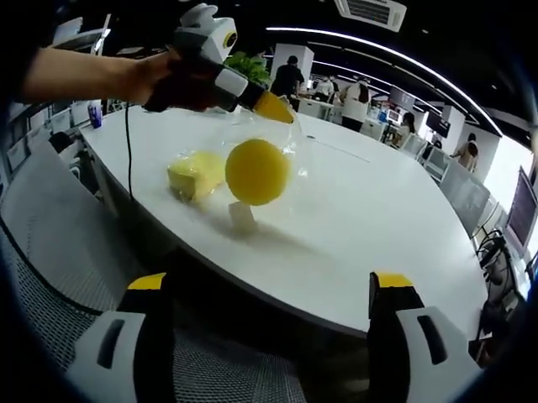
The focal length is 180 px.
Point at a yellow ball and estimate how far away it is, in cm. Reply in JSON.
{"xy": [257, 171], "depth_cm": 20.3}
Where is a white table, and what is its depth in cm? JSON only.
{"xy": [378, 227], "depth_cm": 27.9}
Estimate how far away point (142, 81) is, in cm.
12.1
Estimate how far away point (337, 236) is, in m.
0.248
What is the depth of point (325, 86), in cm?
353.3
